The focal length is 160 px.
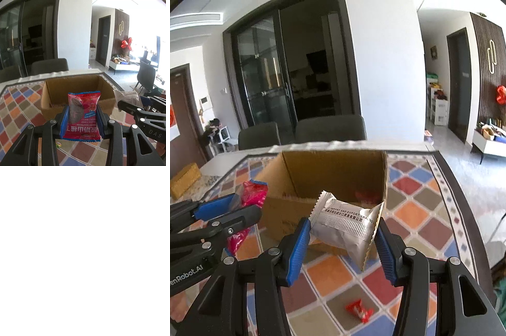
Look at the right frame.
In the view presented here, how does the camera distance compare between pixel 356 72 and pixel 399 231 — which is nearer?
pixel 399 231

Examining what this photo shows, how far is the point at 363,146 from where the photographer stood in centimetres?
67.5

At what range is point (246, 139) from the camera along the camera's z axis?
0.980 meters

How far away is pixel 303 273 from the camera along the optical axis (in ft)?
0.808

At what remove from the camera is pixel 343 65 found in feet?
4.272

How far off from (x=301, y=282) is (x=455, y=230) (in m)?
0.337

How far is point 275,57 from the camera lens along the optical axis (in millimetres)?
1336

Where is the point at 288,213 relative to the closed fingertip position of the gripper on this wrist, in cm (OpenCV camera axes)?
(-7.9, 2.3, 10.0)

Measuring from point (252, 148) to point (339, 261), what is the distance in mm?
894

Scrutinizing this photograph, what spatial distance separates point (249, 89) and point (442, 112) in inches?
139.07

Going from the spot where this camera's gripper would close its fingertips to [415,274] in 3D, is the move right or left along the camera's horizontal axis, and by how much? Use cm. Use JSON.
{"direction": "right", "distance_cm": 3.1}

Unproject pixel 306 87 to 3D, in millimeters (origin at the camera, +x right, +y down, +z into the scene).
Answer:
(-742, -1893, 3339)

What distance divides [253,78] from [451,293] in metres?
2.154

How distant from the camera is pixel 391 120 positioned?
135.1cm

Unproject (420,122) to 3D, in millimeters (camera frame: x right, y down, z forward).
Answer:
(756, -429, 1281)

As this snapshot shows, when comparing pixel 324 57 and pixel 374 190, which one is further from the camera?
pixel 324 57

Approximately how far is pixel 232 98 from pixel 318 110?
2.087 meters

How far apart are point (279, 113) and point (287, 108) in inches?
5.12

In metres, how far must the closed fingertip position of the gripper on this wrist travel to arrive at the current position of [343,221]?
0.024

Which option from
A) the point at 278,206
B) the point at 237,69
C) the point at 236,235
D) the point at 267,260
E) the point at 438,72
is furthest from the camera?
the point at 438,72

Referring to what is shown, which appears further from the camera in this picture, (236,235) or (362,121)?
(362,121)

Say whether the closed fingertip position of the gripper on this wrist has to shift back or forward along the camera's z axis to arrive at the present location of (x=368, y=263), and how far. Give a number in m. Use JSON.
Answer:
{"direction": "forward", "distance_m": 0.122}

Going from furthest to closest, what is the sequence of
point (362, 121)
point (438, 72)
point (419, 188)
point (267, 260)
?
point (438, 72), point (362, 121), point (419, 188), point (267, 260)

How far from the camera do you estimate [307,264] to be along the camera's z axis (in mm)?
262

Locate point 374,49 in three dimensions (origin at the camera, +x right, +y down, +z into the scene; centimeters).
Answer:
(29.3, -99.9, 103.1)

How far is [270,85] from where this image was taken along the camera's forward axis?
153.1 cm

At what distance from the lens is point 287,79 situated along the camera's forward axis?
4.714 feet
